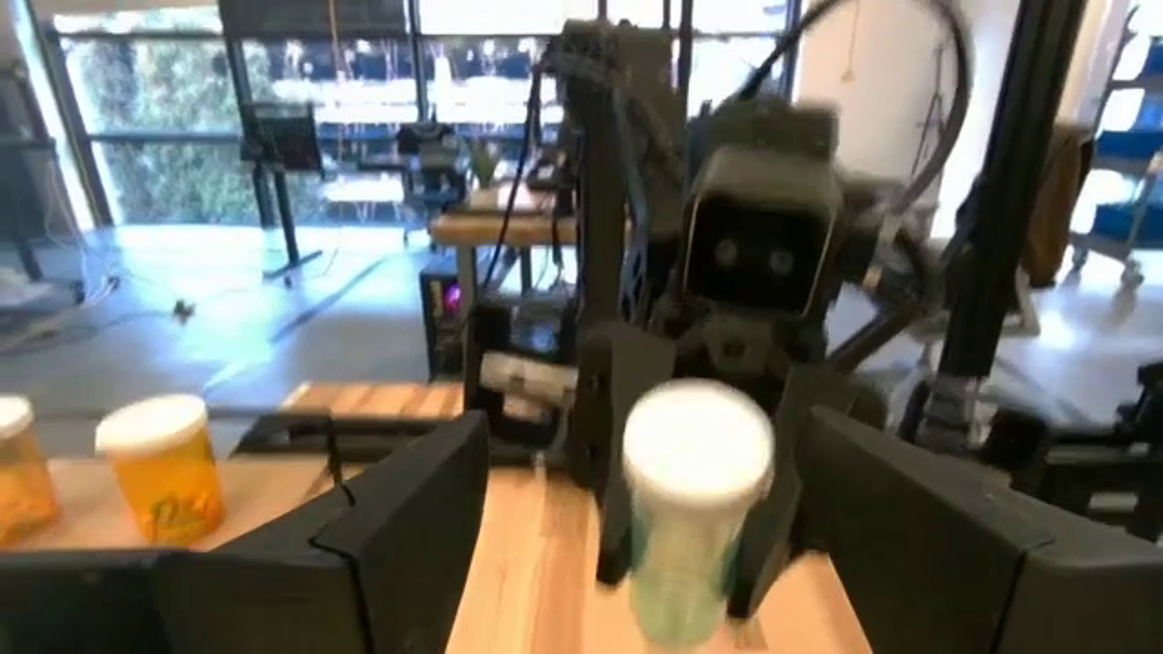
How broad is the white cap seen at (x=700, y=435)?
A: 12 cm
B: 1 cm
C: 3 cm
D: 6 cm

C

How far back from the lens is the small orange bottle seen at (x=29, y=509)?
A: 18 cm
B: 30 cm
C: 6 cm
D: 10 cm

B

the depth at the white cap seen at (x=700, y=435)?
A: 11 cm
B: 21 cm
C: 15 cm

A

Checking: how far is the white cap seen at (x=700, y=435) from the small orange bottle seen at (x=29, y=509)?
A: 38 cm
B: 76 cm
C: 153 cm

A

